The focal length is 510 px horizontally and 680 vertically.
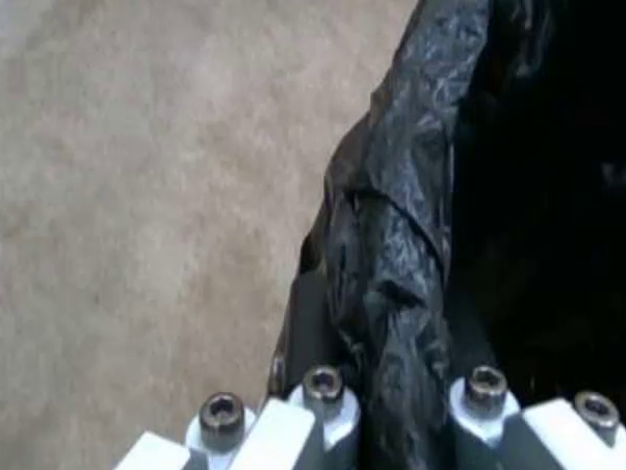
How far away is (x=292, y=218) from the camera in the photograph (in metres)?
0.646

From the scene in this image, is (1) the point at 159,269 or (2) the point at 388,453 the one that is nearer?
(2) the point at 388,453

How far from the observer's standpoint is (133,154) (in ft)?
1.984

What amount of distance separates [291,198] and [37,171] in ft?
0.951

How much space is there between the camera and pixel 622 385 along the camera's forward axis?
0.224 metres

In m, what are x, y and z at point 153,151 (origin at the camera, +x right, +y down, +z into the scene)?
(-0.190, -0.075, 0.618)

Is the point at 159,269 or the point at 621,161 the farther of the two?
the point at 159,269

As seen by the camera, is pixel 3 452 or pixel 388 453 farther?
pixel 3 452

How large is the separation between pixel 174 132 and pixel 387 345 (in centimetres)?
59.2

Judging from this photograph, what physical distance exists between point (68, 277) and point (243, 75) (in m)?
0.366

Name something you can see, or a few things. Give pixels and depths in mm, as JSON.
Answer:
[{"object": "trash bin", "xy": [618, 100], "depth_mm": 187}]

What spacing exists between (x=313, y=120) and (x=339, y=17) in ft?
0.877

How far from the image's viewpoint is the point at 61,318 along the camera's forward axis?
469 millimetres

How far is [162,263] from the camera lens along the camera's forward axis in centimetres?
54.0

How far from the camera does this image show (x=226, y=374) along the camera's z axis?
0.500m

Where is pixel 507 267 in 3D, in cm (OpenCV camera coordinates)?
(8.2, 1.0, 21.1)

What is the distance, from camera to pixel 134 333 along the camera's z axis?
48.8 cm

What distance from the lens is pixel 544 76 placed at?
6.66 inches
